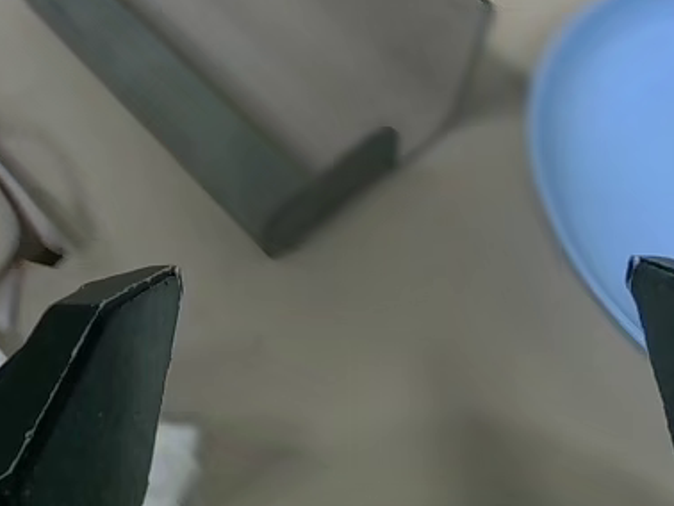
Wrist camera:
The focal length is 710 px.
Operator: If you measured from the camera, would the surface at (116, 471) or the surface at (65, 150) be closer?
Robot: the surface at (116, 471)
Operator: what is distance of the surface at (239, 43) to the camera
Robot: 259 millimeters
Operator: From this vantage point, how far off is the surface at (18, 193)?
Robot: 223 millimeters
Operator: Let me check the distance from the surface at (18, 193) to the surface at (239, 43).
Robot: 94 millimeters
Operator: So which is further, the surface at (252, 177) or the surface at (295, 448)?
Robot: the surface at (252, 177)
